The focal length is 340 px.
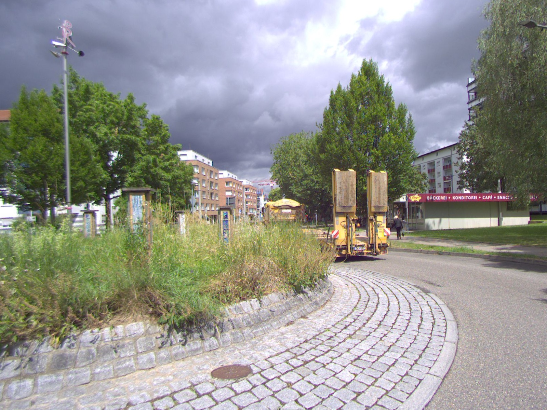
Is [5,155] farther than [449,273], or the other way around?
[5,155]

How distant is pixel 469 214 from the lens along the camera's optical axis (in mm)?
31408

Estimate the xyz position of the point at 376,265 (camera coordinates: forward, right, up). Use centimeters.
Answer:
(1071, 337, -189)

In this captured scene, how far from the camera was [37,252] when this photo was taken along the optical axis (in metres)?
3.70

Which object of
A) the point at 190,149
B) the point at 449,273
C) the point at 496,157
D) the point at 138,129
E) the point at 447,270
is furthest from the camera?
the point at 190,149

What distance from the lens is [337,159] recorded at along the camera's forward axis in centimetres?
1903

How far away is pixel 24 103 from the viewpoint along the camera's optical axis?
2005 centimetres

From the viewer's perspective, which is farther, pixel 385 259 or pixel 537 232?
pixel 537 232

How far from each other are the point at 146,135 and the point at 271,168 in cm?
3964

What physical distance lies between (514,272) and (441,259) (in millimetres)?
3064

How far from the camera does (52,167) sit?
63.9 ft

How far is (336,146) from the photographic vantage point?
61.6ft

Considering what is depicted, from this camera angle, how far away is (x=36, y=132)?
1922cm

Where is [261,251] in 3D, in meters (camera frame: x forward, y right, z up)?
(5.14, -0.18, -0.69)

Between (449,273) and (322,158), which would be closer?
(449,273)

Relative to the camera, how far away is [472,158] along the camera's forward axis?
137ft

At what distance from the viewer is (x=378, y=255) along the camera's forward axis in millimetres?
13318

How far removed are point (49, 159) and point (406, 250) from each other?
1917cm

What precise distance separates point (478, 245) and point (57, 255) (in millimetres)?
15456

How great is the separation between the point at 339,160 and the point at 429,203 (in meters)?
16.5

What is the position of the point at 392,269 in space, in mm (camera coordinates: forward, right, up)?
(9539, 3475, -1789)

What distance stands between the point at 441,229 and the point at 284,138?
2039 inches

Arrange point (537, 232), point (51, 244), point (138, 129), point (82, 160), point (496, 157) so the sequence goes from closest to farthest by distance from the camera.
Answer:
point (51, 244) < point (496, 157) < point (537, 232) < point (82, 160) < point (138, 129)
